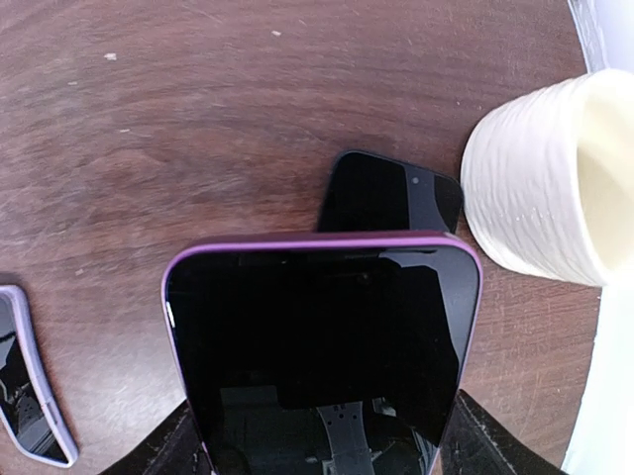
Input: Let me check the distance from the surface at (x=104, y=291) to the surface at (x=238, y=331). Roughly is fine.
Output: 6 inches.
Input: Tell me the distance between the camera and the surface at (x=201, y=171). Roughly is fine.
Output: 7 inches.
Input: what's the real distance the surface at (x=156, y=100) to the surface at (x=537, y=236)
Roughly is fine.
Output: 8 inches.
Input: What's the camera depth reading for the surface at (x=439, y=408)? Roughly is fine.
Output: 3 inches.
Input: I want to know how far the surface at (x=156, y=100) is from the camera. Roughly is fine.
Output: 6 inches.
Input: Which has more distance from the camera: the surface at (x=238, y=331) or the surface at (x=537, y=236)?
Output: The surface at (x=537, y=236).
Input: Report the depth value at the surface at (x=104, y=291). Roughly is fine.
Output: 7 inches.
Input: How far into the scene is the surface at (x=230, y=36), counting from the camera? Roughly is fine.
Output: 6 inches.
